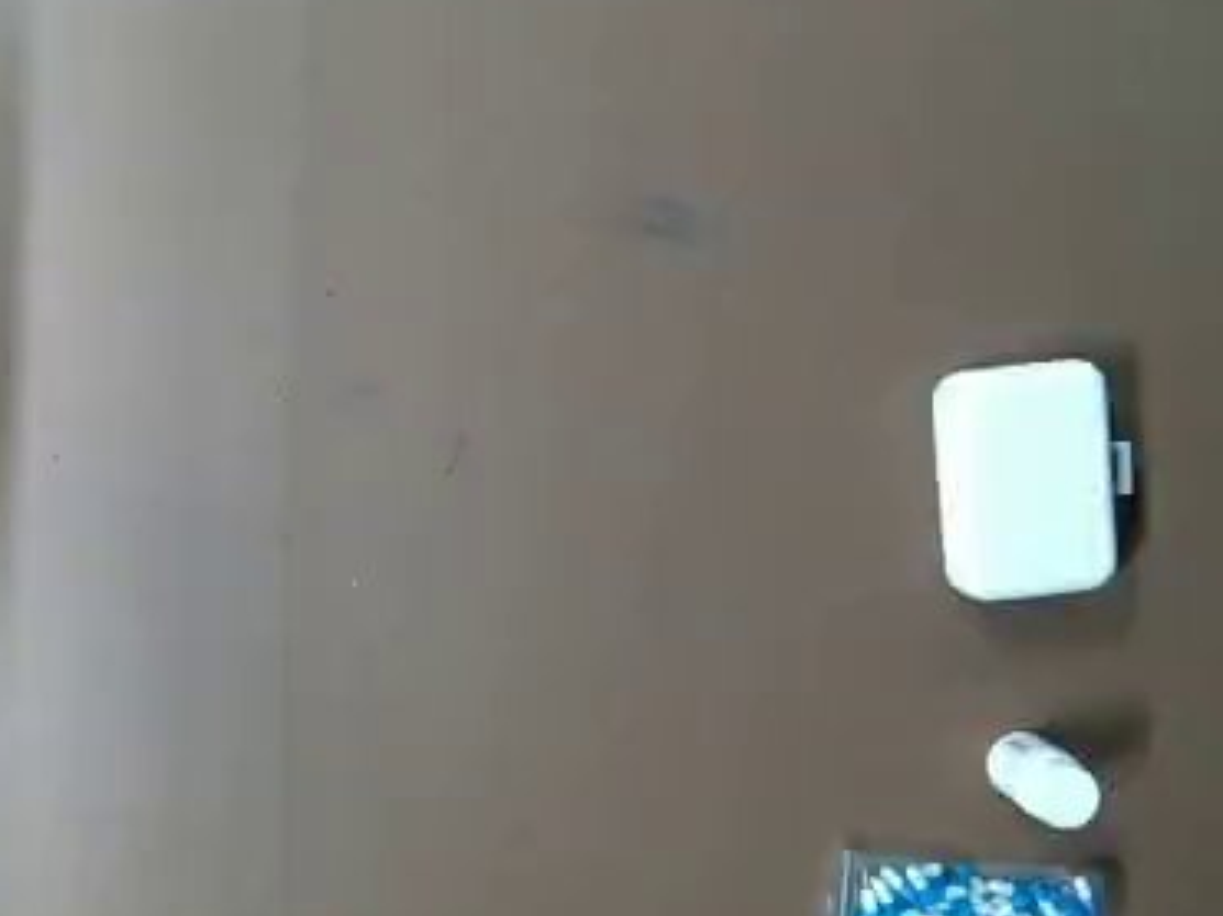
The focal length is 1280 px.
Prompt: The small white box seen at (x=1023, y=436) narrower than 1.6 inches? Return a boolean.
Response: false

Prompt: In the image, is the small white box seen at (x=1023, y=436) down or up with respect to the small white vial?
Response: up

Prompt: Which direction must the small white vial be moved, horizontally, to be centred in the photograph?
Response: left

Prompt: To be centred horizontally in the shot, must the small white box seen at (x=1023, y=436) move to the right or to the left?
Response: left

